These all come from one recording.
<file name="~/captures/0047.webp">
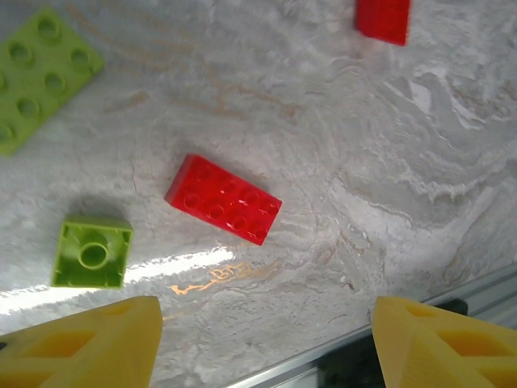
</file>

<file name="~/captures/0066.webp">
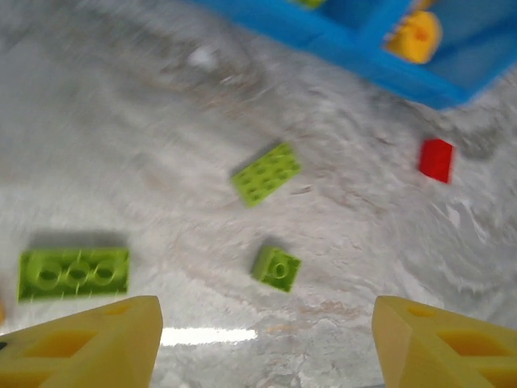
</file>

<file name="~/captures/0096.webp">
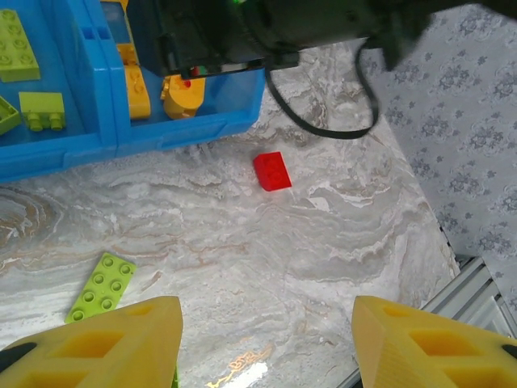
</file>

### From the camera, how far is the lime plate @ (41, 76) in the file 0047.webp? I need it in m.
The camera is 0.142 m from the lime plate @ (41, 76) in the file 0047.webp.

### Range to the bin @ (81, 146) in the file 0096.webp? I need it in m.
Approximately 0.259 m.

